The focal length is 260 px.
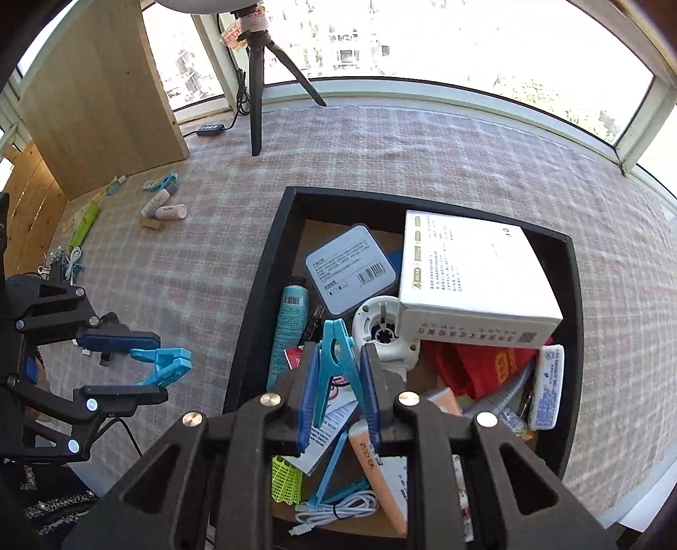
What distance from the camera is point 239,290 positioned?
269 millimetres

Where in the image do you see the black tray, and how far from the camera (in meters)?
(254, 313), 0.210 meters

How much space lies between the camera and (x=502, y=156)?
0.305 meters

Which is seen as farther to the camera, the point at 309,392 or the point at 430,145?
the point at 430,145

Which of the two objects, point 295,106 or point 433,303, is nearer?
point 433,303

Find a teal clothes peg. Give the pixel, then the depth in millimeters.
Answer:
(337,364), 116 millimeters

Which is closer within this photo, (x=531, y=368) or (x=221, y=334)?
(x=531, y=368)

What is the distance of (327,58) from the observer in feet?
1.326

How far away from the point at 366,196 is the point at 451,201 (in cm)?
11.8

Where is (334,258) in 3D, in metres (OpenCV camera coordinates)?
(-0.004, -0.021, 0.231)

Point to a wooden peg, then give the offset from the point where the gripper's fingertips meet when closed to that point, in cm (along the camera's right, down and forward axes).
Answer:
(152, 224), offset (-28.3, -12.4, 18.7)

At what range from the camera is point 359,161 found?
0.317 meters

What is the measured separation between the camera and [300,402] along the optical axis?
0.079 m

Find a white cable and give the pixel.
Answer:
(339, 508)

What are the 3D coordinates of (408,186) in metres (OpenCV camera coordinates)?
(0.085, -0.117, 0.296)

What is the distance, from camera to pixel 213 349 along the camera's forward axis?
0.816ft

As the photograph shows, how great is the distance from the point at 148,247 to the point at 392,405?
1.279 ft

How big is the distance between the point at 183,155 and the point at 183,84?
0.214 meters

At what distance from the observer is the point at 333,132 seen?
345 mm

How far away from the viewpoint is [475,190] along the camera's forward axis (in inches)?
11.28

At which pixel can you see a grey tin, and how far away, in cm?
[351, 267], 22.5 cm

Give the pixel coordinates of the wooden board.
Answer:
[97,97]

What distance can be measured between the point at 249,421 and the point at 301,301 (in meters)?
0.164
